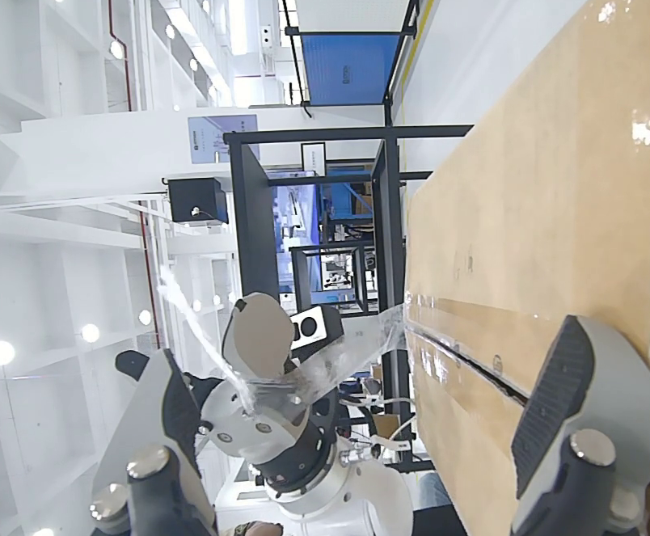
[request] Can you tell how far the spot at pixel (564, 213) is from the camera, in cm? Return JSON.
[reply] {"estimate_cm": 10.6}
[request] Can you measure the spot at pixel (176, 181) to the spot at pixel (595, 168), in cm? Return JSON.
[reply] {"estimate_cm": 419.6}
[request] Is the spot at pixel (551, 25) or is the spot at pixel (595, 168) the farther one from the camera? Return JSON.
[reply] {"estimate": "spot at pixel (551, 25)"}
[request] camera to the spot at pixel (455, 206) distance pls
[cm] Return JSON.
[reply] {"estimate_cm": 21.3}
